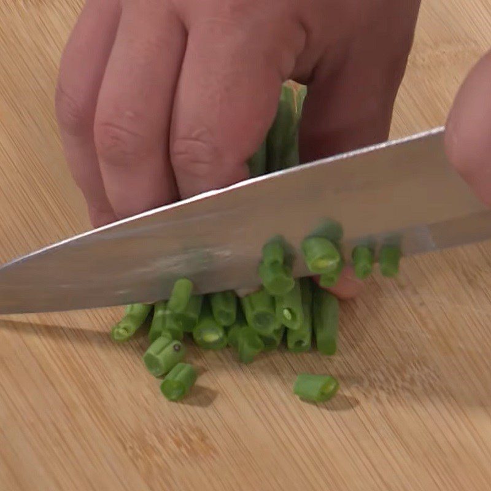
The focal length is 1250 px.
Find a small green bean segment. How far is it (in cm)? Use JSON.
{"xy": [305, 329], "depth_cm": 38.5}
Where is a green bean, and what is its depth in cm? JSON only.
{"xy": [282, 133], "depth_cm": 38.6}
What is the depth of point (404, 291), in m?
0.406
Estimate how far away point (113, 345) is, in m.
0.395
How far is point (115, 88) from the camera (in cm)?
34.4
